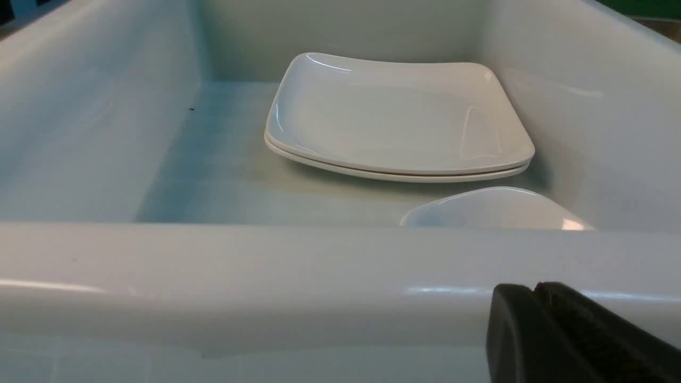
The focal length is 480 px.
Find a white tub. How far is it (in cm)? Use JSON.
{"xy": [317, 296], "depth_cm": 12.5}
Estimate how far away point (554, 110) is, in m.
0.425
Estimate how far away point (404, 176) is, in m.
0.391
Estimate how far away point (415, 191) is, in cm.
41.2
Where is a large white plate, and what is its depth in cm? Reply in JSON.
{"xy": [381, 117], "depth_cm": 48.1}
